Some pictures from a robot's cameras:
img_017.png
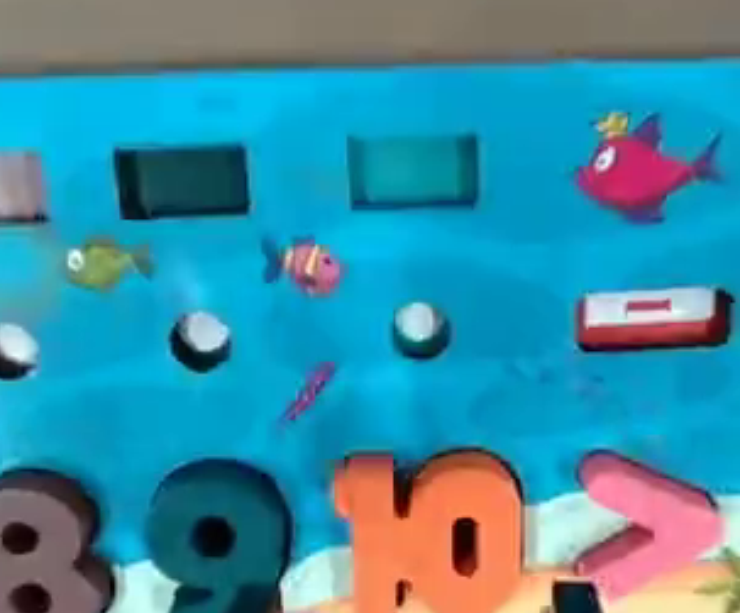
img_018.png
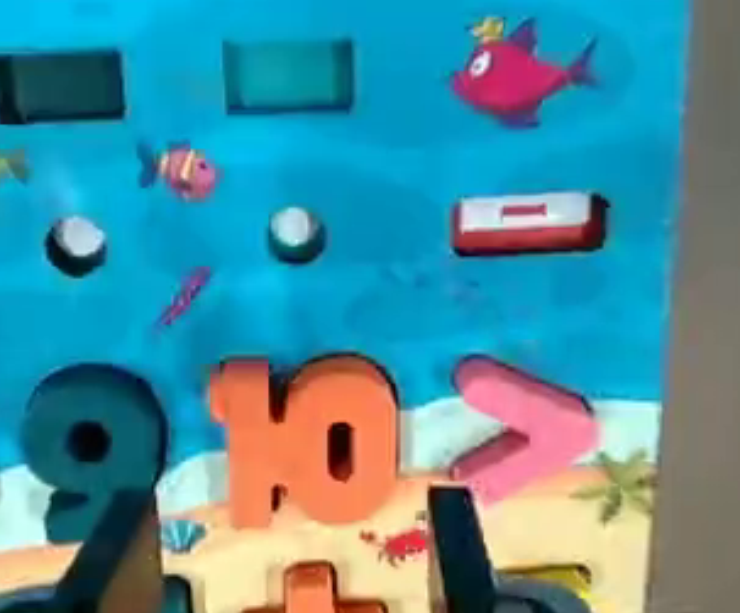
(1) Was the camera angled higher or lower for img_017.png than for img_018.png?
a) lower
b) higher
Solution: b
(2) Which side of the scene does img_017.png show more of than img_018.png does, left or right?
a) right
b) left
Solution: b
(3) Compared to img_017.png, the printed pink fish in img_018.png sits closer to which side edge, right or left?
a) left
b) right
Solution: a
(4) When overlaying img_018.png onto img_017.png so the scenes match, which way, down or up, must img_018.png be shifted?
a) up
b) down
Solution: b
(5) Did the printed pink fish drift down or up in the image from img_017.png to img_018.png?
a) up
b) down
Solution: a
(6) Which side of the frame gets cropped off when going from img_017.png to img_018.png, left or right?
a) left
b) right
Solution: a
